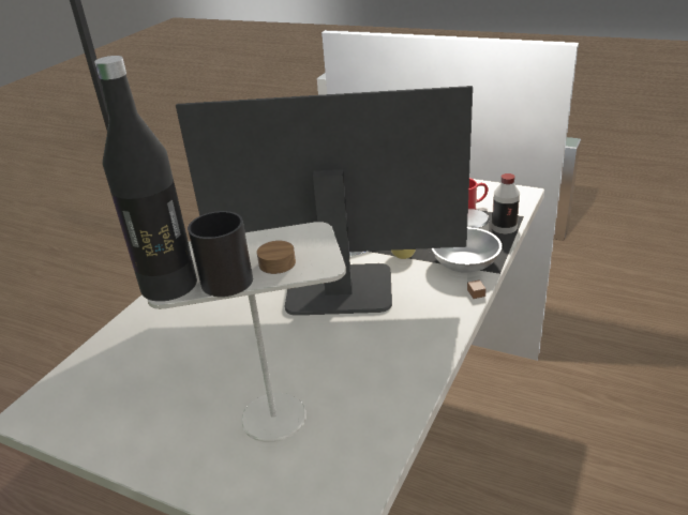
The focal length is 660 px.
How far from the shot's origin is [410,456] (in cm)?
102.1

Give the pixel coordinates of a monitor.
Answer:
(339, 176)

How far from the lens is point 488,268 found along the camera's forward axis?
56.42 inches

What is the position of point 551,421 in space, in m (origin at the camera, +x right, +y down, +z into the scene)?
(0.632, 0.499, 2.012)

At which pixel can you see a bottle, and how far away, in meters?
(506,206), 1.509 meters

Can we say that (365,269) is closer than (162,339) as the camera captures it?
No

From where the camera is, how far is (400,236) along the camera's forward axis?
4.342ft

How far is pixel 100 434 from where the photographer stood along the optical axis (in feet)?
3.610

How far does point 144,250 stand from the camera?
2.690 feet

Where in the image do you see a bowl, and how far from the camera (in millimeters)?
(473, 253), 1478 millimeters

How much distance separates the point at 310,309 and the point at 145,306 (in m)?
0.360

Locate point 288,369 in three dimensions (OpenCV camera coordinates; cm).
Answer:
(-10.0, 20.5, 120.3)

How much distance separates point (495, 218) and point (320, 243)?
70.3 cm

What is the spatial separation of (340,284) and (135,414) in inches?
18.52

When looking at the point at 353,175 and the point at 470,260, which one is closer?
the point at 353,175

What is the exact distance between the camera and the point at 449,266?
139.2 cm

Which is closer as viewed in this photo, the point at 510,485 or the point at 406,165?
the point at 406,165

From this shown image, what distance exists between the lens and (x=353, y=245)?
1.339m

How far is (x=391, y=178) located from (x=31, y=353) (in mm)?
1818

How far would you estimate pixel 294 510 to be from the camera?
948 millimetres
